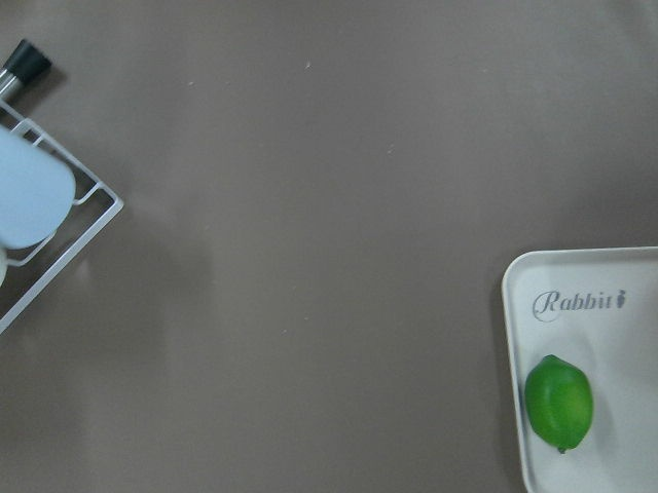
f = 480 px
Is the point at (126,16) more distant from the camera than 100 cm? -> No.
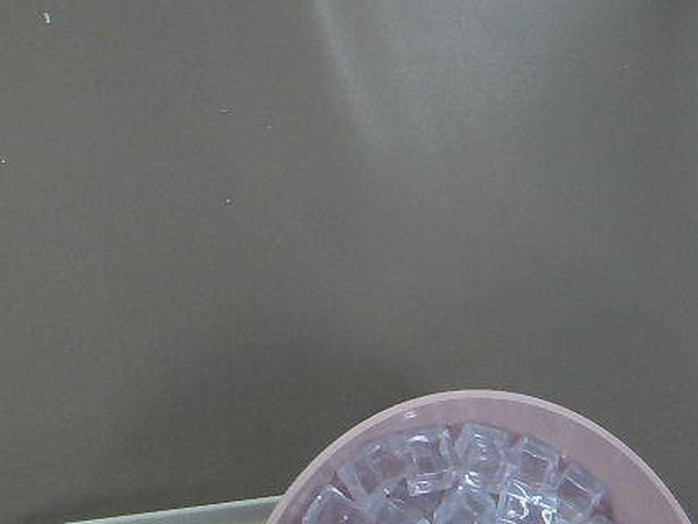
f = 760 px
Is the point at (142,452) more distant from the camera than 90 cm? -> No.
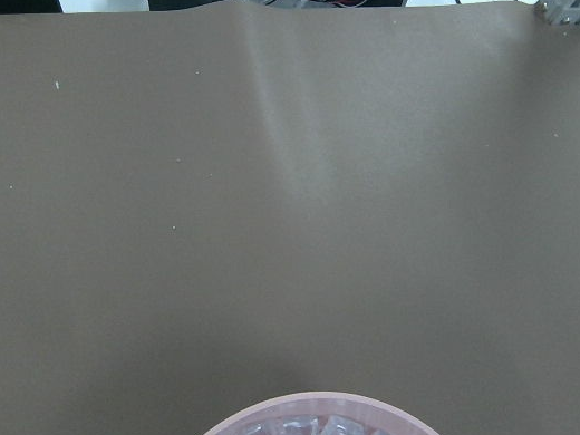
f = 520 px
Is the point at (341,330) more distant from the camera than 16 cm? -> Yes.
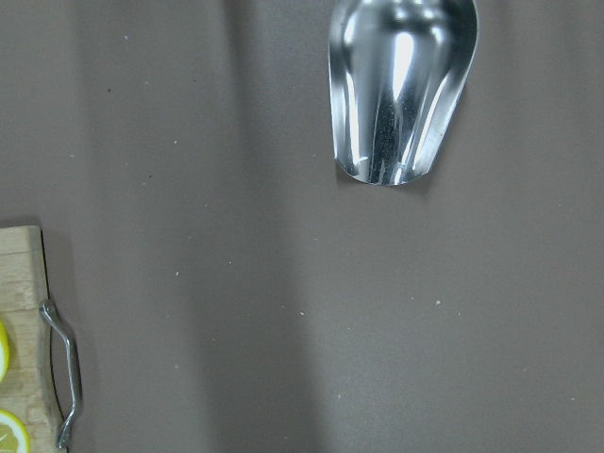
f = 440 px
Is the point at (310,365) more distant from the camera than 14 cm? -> Yes.
